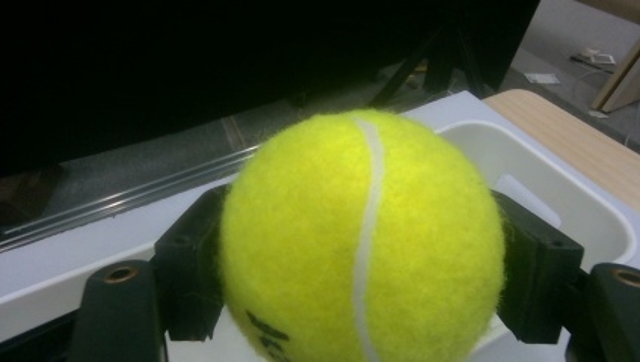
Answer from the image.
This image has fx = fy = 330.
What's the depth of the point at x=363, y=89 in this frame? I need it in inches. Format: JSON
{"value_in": 62.8}
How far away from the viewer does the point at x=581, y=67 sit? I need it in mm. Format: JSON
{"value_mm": 1549}
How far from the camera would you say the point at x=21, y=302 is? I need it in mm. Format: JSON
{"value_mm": 131}
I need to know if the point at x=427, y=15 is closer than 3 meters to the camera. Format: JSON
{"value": true}
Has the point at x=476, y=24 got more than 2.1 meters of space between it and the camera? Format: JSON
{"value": false}
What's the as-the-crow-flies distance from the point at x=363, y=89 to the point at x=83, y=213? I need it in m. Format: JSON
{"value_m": 1.242}
